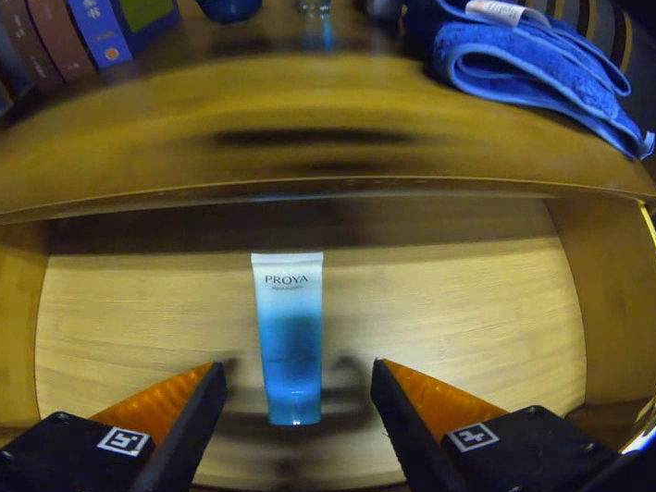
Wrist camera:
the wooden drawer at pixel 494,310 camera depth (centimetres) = 19.8
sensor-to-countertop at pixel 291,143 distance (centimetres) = 10.2
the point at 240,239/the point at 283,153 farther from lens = point at 240,239
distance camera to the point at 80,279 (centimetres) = 19.1
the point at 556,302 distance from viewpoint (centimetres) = 20.0
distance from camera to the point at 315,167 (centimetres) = 9.6
